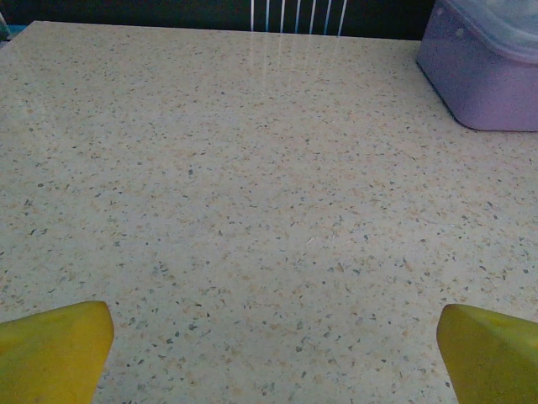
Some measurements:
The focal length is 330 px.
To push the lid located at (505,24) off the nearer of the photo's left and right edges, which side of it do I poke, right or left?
Left.
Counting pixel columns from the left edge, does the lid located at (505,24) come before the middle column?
No.
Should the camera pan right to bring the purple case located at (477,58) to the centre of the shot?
Yes.
